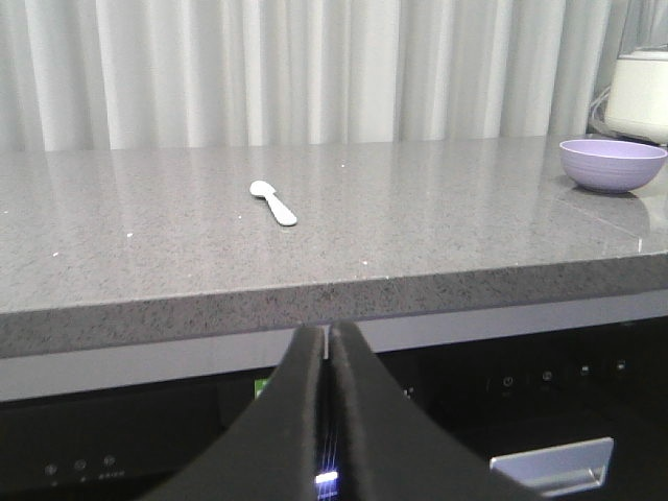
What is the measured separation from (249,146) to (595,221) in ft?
2.105

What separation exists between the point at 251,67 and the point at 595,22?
29.11 inches

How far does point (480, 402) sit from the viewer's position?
55.0cm

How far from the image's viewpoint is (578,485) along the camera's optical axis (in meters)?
0.628

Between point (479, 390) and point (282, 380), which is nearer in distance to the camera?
point (282, 380)

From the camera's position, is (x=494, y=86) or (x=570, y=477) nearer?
(x=570, y=477)

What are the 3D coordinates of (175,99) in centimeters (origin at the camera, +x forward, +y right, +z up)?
(101.4, -28.8, 25.2)

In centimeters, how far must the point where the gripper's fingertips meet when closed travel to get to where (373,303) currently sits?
35.1

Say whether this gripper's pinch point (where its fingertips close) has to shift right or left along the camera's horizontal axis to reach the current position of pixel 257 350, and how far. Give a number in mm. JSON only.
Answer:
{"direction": "left", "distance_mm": 60}

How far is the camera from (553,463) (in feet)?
1.985

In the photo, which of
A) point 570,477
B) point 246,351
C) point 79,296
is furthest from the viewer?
point 570,477

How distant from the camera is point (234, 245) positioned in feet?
1.728

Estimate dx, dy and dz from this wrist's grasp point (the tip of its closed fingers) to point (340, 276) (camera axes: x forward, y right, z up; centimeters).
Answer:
(33.9, 1.6, -1.3)

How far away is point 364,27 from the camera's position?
1.031 m

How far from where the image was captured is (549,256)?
50.8 centimetres

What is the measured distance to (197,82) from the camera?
0.988 m

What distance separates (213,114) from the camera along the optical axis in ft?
3.381

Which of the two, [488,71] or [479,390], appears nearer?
[479,390]

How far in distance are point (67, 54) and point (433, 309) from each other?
0.846 m

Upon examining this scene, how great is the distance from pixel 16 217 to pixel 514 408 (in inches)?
23.74

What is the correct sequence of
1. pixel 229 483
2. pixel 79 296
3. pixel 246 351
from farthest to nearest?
1. pixel 246 351
2. pixel 79 296
3. pixel 229 483

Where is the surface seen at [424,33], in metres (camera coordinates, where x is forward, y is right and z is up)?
(1.059, 0.206, 0.397)

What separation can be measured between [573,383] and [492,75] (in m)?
0.722

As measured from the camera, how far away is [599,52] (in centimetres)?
112.7

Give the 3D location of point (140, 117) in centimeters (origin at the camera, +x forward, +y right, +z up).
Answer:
(101.2, -35.6, 21.7)

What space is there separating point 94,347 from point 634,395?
0.578 meters

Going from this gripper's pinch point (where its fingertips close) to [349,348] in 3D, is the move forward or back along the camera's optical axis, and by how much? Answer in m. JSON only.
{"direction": "back", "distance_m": 0.018}
